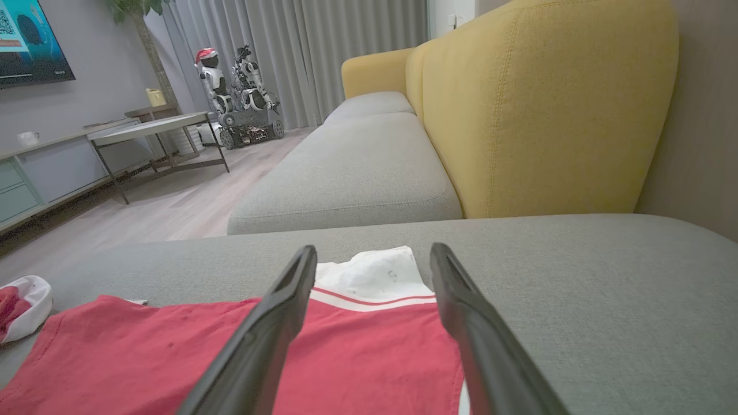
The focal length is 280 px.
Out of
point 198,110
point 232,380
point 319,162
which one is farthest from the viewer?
point 198,110

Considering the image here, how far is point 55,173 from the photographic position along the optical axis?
1767 mm

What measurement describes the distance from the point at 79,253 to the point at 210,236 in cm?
72.0

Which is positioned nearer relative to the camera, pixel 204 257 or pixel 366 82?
pixel 204 257

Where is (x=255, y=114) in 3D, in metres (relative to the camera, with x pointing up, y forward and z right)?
(1.323, 3.190, -1.292)

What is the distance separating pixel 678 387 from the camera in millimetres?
188

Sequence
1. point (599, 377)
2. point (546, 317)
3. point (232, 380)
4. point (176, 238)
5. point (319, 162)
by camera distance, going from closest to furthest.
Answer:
point (232, 380) < point (599, 377) < point (546, 317) < point (319, 162) < point (176, 238)

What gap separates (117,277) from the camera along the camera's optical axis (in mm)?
426

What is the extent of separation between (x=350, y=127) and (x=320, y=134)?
0.432ft

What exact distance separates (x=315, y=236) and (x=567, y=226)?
37.0 centimetres

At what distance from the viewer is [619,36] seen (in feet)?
1.28

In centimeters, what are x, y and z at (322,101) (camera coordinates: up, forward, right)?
(163.3, 354.4, -58.6)

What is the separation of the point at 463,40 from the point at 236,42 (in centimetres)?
365.1

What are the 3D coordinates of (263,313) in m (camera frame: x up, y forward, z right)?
(-0.022, 0.077, -0.029)

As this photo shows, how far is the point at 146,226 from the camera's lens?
1557 mm

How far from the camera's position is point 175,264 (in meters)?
0.43

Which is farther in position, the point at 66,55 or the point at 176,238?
the point at 66,55

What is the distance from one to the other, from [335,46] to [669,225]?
3.66 metres

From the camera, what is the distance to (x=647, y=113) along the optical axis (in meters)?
0.43

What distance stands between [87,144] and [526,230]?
9.339 ft

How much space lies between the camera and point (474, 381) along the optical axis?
69 mm

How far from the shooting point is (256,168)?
2290mm
